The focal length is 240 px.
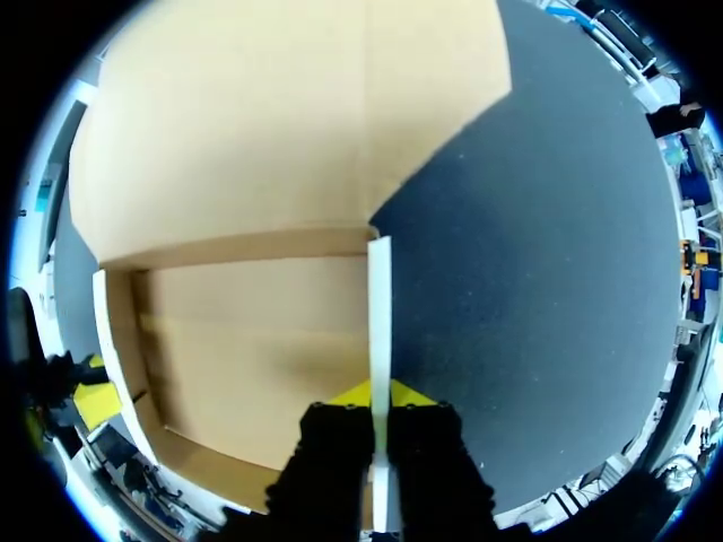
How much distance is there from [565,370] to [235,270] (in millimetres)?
203

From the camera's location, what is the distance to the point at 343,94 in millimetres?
99

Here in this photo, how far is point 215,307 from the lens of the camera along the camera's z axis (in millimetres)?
107

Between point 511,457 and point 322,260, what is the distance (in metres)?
0.178

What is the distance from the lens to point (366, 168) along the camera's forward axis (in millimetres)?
101

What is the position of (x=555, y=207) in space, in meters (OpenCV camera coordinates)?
(0.103, -0.049, 0.103)

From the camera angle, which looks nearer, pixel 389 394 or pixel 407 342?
pixel 389 394

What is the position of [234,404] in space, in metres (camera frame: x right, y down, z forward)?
(-0.087, 0.069, 0.111)

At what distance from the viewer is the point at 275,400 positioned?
0.110 metres

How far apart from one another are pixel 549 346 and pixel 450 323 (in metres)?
0.068

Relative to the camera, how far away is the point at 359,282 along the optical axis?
0.105 meters

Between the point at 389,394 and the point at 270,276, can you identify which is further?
the point at 270,276

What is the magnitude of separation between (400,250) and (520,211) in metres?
0.069

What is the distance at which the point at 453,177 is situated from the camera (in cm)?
10.2

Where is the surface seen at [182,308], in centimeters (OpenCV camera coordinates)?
(-11.9, 1.1, 10.7)

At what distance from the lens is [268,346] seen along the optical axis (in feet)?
0.352

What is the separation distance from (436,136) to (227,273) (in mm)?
129

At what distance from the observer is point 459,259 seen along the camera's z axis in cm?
10.5

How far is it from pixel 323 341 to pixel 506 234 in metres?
0.104

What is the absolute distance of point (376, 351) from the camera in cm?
7.3
